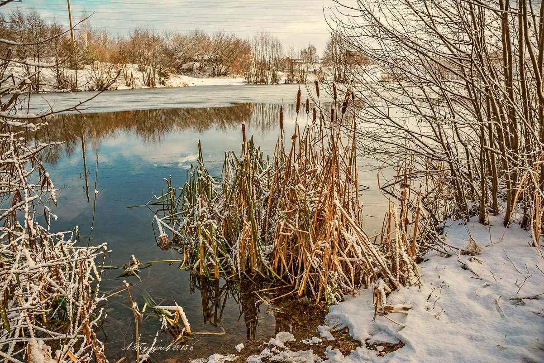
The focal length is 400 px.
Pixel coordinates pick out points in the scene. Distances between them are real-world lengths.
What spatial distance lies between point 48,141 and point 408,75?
8895mm

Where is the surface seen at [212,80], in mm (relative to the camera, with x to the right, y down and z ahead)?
(-5783, -9689, 38375)

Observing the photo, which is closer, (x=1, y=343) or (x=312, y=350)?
(x=1, y=343)

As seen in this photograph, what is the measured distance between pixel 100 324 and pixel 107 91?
2611 centimetres

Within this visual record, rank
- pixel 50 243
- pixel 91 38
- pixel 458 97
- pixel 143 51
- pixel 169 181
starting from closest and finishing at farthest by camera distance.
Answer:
pixel 50 243 < pixel 458 97 < pixel 169 181 < pixel 143 51 < pixel 91 38

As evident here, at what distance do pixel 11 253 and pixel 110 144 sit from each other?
316 inches

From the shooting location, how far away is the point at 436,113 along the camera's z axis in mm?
4941

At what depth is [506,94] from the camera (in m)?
3.30

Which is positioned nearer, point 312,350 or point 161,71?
point 312,350

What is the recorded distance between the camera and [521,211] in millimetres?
3941

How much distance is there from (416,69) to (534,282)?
2331mm

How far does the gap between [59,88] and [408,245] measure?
8.49 feet

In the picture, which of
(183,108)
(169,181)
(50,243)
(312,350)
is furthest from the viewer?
(183,108)

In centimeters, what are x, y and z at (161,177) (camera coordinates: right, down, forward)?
(-189, -6, 682)

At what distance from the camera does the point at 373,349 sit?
2.48 m

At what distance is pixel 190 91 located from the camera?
25594mm

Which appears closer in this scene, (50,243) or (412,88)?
(50,243)

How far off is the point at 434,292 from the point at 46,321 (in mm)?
2723

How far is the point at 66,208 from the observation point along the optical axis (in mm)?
5578

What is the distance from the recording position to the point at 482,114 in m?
4.27

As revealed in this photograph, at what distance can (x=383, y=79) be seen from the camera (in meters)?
4.55

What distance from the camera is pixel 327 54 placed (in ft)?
17.9

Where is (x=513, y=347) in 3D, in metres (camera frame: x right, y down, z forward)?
(1.32, 0.91, 2.17)
